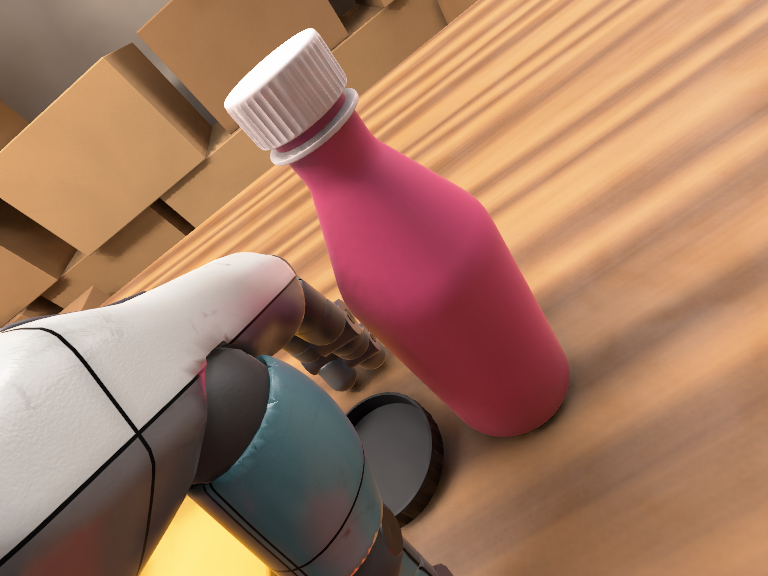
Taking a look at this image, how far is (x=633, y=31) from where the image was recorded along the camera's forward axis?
13.11 inches

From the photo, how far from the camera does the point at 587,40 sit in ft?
1.190

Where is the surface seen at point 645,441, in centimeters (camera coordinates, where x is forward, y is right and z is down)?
(16.1, 10.1, 5.9)

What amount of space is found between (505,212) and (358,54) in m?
1.654

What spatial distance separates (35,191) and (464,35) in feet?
5.888

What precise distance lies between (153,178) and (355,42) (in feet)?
3.191

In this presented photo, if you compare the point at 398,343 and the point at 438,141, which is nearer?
the point at 398,343

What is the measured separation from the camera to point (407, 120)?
1.534ft

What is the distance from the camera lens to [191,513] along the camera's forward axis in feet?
0.880

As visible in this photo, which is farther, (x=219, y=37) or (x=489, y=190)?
(x=219, y=37)

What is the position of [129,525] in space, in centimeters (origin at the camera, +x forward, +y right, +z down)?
(6.6, -4.0, 3.7)

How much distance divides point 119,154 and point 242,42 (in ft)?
2.084

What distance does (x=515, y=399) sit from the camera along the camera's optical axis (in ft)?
0.543

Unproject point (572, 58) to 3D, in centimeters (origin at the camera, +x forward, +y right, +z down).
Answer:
(35.8, 16.1, -19.6)

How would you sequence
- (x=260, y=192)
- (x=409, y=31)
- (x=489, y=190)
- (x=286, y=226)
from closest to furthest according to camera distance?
(x=489, y=190)
(x=286, y=226)
(x=260, y=192)
(x=409, y=31)

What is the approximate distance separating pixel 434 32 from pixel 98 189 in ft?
4.877

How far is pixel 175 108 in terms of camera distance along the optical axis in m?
1.764

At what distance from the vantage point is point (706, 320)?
0.176 metres

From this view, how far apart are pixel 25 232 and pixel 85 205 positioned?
439mm

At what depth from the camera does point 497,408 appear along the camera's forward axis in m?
0.168

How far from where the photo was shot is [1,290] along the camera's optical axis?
5.930ft

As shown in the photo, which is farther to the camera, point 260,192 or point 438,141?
point 260,192

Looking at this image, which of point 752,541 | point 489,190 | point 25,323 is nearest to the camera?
point 25,323
